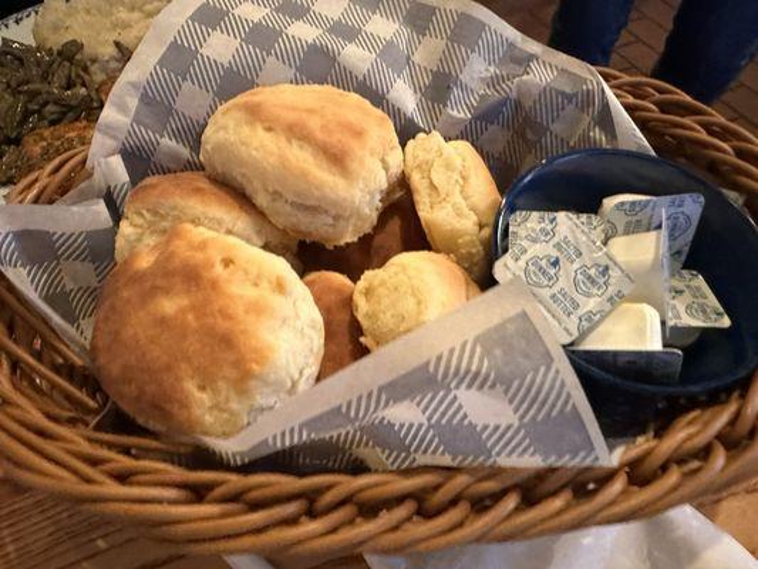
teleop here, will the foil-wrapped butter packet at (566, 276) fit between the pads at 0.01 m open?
No
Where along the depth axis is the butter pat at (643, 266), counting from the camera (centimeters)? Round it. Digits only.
36
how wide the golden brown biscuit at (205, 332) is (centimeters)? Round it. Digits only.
6
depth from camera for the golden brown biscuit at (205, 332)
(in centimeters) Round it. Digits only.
32
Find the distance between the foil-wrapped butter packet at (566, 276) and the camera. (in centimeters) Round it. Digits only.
36
